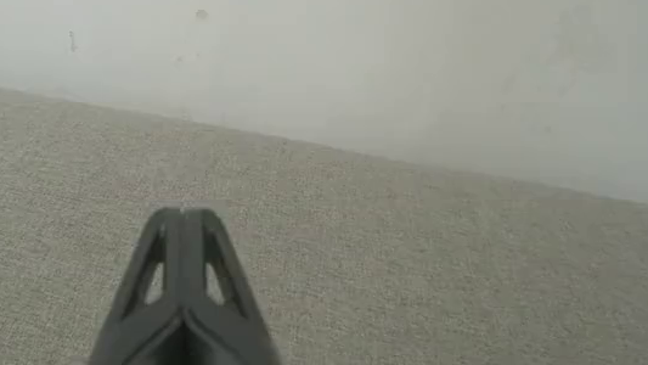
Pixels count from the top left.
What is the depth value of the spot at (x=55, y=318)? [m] 0.256m
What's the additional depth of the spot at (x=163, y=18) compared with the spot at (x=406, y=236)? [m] 0.143m
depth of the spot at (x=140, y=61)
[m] 0.544m
